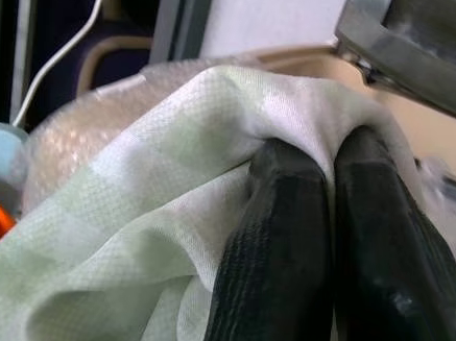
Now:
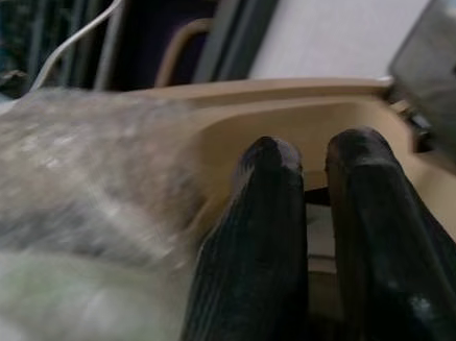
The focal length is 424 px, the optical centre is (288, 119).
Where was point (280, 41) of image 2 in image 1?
[217, 37]
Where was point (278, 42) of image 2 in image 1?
[215, 38]
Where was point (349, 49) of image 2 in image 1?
[281, 31]
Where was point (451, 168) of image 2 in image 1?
[391, 89]
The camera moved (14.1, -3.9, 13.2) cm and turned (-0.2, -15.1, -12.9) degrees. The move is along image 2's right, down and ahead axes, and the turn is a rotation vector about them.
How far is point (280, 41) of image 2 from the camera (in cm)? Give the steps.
Match in image 1: (217, 37)
Lens distortion: small
With the camera's turn undone = (217, 37) rotated by (0.2, 15.1, 12.9) degrees = (349, 35)
Disparity in x = 349 − 280 = 69 px
Pixels from centre = 349 − 288 = 61 px
Depth = (focal length × move right − pixels from centre × move ahead) / disparity = (424 × 14.1 − 61 × 13.2) / 69 = (5978.4 − 805.2) / 69 = 5173.2 / 69 = 75.0 cm
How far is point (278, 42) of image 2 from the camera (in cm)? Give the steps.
Match in image 1: (215, 38)
Lens distortion: small
With the camera's turn undone = (215, 38) rotated by (0.2, 15.1, 12.9) degrees = (347, 35)
Disparity in x = 347 − 278 = 69 px
Pixels from centre = 347 − 288 = 59 px
Depth = (focal length × move right − pixels from centre × move ahead) / disparity = (424 × 14.1 − 59 × 13.2) / 69 = (5978.4 − 778.8) / 69 = 5199.6 / 69 = 75.4 cm
